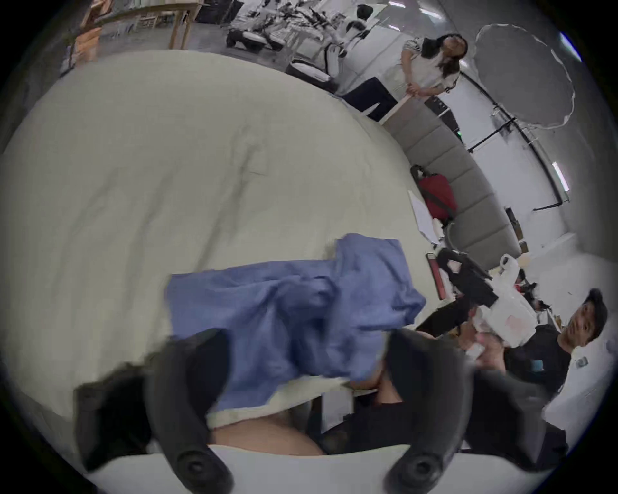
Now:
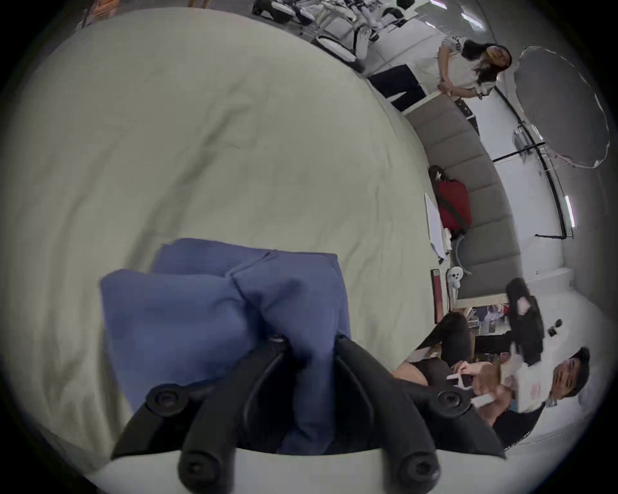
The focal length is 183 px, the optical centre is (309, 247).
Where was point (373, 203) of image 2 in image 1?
[362, 203]
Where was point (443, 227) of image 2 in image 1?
[432, 217]
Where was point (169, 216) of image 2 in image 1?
[226, 219]
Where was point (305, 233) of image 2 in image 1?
[315, 227]
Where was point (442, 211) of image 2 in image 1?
[429, 204]
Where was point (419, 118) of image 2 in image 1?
[395, 124]
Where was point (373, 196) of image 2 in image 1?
[361, 198]
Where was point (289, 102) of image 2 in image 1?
[286, 135]
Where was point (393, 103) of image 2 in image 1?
[369, 116]
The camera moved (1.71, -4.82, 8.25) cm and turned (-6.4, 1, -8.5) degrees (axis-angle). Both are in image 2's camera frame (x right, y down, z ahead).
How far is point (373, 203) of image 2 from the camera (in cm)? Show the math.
Match in image 1: (362, 203)
Lens distortion: small
Corrected for the turn = (362, 203) rotated by (6.4, -1, 8.5) degrees = (368, 190)
Disparity in y = 190 - 203 = -13 px
Pixels from centre = 190 - 247 = -57 px
Depth = (focal length * move down - pixels from centre * move ahead) / disparity = (183 * (-4.82) - (-57) * 8.25) / (-13) = (-882.06 - (-470.25)) / (-13) = -411.81 / (-13) = 31.7 cm
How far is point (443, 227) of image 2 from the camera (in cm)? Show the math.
Match in image 1: (432, 217)
Lens distortion: too large to triangulate
Depth by eye ~ 63.3 cm
